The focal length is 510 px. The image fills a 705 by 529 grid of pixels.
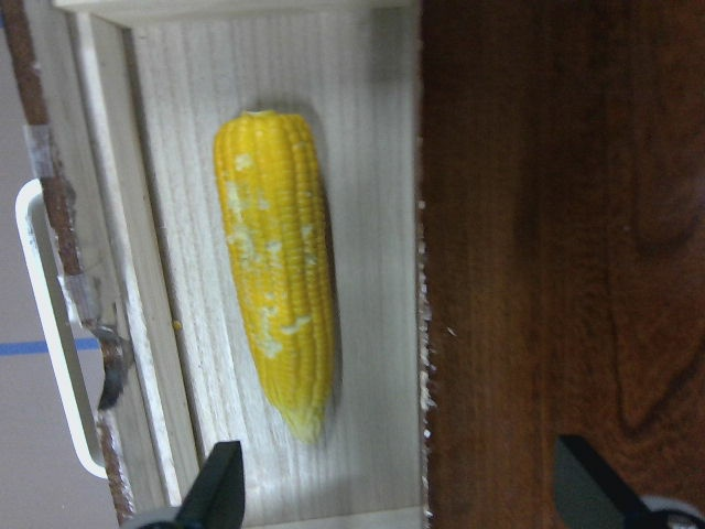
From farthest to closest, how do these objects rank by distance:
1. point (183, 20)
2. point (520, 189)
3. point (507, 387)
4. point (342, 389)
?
1. point (342, 389)
2. point (183, 20)
3. point (507, 387)
4. point (520, 189)

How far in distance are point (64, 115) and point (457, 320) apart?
0.591 feet

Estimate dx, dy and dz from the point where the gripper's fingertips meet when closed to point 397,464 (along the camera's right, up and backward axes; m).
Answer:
(0.014, -0.070, -0.168)

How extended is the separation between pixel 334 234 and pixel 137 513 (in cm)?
17.1

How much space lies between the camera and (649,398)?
0.769ft

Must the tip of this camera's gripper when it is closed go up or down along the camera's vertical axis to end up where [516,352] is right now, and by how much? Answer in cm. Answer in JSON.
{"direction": "up", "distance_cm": 2.1}

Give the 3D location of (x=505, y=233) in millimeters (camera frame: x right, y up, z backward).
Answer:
(60, 13, -205)

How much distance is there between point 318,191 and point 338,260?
0.062 m

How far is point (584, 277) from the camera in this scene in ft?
0.705

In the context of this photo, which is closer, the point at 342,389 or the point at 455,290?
the point at 455,290

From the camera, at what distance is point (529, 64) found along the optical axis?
19.0 centimetres

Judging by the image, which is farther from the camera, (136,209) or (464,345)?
(136,209)

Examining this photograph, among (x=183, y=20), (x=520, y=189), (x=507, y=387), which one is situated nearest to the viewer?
(x=520, y=189)

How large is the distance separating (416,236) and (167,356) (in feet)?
0.517

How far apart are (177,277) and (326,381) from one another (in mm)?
102

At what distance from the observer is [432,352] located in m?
0.213

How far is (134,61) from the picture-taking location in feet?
0.836

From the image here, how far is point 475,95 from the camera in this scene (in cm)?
19.0

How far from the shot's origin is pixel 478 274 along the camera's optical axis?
208mm

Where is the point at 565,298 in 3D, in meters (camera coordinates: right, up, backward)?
(0.089, -0.013, -0.216)

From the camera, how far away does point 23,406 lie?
412 mm

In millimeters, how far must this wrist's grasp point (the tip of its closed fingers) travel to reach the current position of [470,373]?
69

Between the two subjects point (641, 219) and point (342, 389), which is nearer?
point (641, 219)

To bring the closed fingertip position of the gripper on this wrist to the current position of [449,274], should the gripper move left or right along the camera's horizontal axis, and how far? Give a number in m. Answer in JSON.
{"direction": "right", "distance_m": 0.026}

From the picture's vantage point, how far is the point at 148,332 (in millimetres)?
254

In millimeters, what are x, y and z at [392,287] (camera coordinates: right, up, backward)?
(22, -12, -298)

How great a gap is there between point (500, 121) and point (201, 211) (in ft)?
0.537
